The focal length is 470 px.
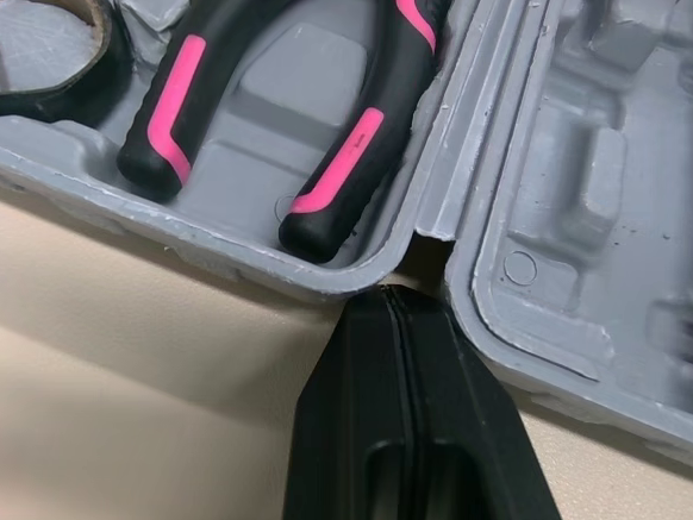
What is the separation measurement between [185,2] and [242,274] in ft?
0.190

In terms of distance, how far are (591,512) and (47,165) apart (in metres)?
0.119

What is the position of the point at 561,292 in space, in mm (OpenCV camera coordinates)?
(45, 7, 98)

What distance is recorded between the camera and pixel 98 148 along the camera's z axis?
0.084 m

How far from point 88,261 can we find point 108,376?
0.024m

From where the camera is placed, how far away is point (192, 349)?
0.305 feet

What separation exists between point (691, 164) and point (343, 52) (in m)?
0.087

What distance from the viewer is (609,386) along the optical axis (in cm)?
7.6

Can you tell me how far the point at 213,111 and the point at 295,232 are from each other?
0.114ft

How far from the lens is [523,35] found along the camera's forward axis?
0.104 m

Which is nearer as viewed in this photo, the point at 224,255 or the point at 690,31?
the point at 224,255

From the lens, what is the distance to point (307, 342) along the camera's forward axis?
9.5 cm

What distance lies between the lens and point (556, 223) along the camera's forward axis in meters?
0.100

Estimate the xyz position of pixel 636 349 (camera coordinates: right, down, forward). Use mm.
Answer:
(60, 19, 97)

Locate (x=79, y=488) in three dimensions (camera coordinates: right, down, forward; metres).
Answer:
(-0.048, 0.041, 0.083)

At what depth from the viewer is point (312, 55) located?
0.347 feet

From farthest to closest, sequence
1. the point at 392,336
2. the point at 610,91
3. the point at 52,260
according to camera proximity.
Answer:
the point at 610,91, the point at 52,260, the point at 392,336

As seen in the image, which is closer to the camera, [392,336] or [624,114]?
[392,336]

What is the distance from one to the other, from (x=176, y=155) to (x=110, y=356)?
4.1cm

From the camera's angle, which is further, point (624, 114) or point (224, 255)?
point (624, 114)

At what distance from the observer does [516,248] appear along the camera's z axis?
9.9 cm

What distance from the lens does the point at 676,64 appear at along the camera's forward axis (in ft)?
0.398

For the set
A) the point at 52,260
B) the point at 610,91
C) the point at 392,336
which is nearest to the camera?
the point at 392,336
